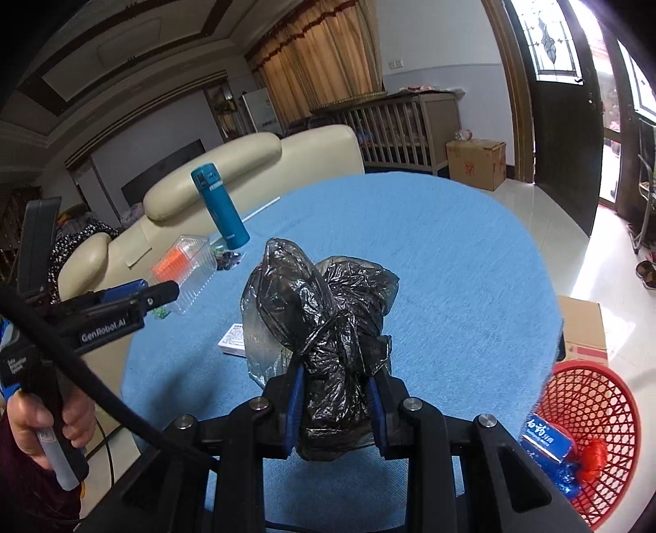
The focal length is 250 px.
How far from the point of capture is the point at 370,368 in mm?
104

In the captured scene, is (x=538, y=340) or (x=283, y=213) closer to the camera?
(x=538, y=340)

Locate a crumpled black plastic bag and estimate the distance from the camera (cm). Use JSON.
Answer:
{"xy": [328, 312], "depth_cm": 11.9}

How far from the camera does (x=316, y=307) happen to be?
119mm

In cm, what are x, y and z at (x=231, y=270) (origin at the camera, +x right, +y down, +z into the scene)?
(-21.1, -3.9, 50.2)

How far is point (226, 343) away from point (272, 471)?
0.180 meters

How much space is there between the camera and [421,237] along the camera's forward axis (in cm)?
39.4

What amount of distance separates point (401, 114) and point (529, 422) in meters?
2.166

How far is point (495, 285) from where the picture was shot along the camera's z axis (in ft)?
0.898

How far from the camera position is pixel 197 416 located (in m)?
0.250

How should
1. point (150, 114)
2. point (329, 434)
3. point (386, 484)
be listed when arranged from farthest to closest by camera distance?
point (150, 114) → point (386, 484) → point (329, 434)

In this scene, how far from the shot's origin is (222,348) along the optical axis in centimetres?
31.3

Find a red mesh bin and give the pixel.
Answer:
[591,435]

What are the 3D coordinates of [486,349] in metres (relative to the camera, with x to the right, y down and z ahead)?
(0.158, 0.062, 0.218)

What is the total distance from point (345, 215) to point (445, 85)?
7.578 ft

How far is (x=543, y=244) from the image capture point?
1088 mm

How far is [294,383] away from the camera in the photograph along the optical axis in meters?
0.090

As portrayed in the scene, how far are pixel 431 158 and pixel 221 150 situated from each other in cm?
167.6

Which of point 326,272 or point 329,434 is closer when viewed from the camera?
point 329,434
